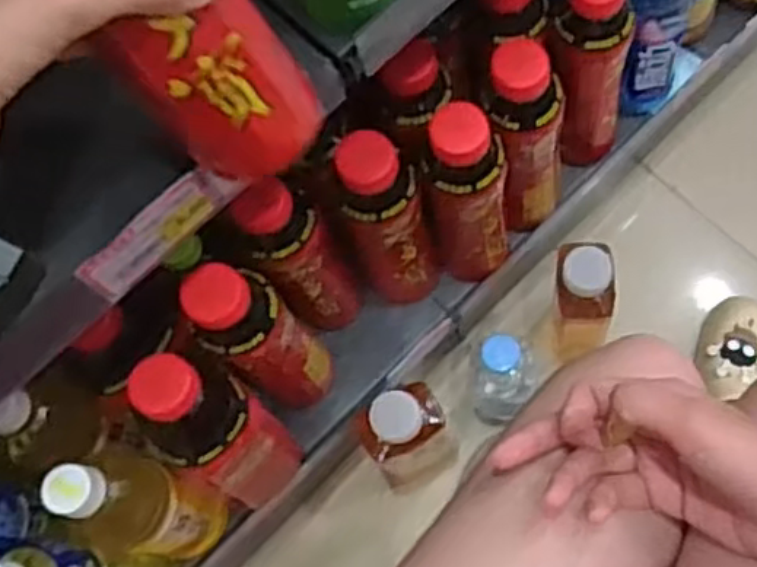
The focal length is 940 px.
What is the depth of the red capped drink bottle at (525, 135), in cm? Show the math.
Opposite edges: (524, 37), (524, 232)
Real span ≈ 15.2 cm
Span in pixels = 232 - 37 = 195 px
Distance from the camera = focal length × real span / span in pixels = 940 × 15.2 / 195 = 73.3 cm
